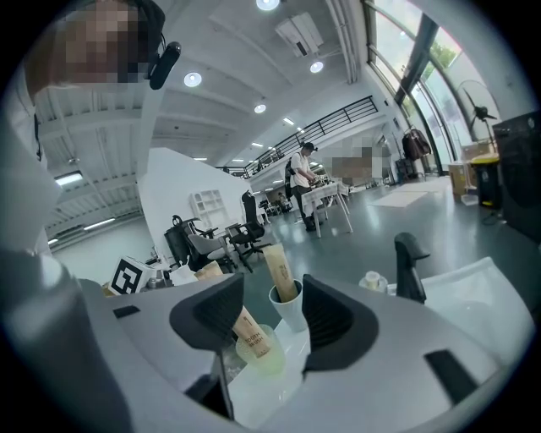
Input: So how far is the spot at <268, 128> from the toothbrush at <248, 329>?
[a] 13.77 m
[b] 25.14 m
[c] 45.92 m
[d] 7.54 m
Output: [d] 7.54 m
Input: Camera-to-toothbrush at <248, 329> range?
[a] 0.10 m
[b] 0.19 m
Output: [b] 0.19 m
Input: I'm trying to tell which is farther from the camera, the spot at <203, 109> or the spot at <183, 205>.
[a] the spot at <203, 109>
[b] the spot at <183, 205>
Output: [a] the spot at <203, 109>
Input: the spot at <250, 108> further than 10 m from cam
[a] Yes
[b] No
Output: [b] No
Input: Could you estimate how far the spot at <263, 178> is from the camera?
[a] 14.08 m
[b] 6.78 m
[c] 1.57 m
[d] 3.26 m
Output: [b] 6.78 m
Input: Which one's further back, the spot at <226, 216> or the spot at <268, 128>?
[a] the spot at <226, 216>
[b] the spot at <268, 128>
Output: [b] the spot at <268, 128>
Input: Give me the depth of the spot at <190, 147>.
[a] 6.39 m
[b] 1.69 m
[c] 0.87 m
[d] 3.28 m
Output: [a] 6.39 m
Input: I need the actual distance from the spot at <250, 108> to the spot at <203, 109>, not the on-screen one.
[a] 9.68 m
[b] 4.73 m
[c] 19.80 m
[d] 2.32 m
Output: [d] 2.32 m
